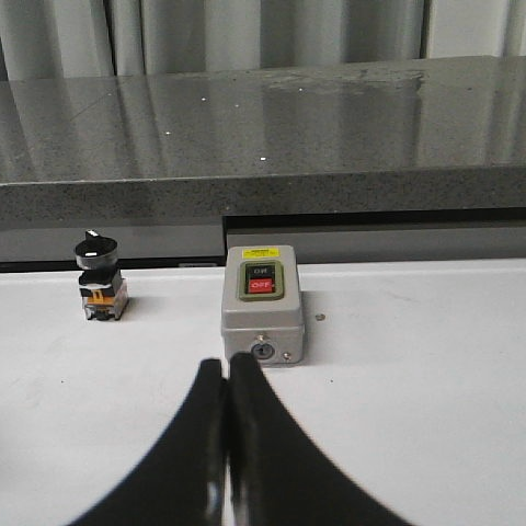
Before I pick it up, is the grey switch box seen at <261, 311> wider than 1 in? Yes.
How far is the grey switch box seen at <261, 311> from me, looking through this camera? 37.4 cm.
